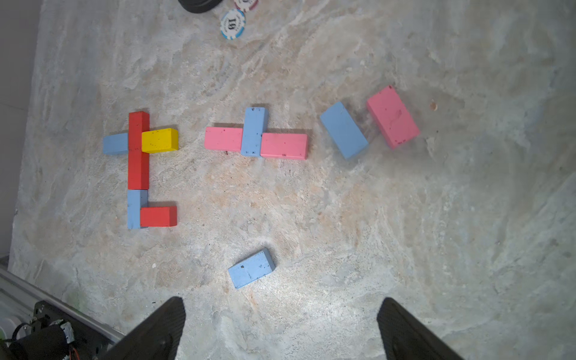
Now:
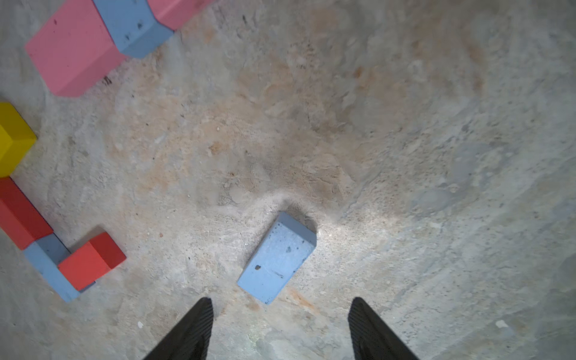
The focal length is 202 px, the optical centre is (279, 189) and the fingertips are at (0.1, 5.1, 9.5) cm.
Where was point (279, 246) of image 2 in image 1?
[257, 261]
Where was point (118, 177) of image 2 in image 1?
[202, 188]
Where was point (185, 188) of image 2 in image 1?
[229, 211]
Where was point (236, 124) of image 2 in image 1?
[267, 201]
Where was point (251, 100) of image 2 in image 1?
[278, 197]
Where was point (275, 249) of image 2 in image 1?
[254, 262]
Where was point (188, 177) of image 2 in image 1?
[234, 208]
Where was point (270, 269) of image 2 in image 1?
[247, 270]
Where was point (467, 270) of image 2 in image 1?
[331, 323]
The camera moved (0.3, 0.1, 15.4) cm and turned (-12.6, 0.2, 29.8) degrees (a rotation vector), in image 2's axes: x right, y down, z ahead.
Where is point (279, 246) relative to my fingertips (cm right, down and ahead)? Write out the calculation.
In image 1: (257, 261)
Lens distortion: small, but non-square pixels can throw off triangulation
Depth by eye ≈ 13.1 cm
Right of the camera ≈ 0.0 cm
Down from the camera ≈ 3.4 cm
From the fingertips = (right, down, depth) - fingertips = (0.0, 3.4, 13.1) - (0.1, 5.1, 9.5) = (-0.1, -1.7, 3.6) cm
Between the fingers? no
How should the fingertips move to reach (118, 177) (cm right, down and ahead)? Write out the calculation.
In image 1: (202, 188)
Lens distortion: small
Without the rotation = (202, 188) rotated by (12.6, -0.2, -29.8) degrees = (199, 184)
Shift in x = 199 - 118 = 81 px
Pixels from centre = 199 - 279 = -80 px
Depth = (focal length × move right - pixels from centre × move ahead) / shift = (202 × 0.3 - (-80) × 15.4) / 81 = (60.6 - (-1232)) / 81 = 1292.6 / 81 = 16.0 cm
Right of the camera = (x - centre x) × depth / focal length = (118 - 279) × 16.0 / 202 = -12.8 cm
Down from the camera = (y - centre y) × depth / focal length = (177 - 189) × 16.0 / 202 = -1.0 cm
From the fingertips = (right, down, depth) - fingertips = (-12.8, -1.0, 16.0) - (0.1, 5.1, 9.5) = (-12.9, -6.1, 6.5) cm
Between the fingers? no
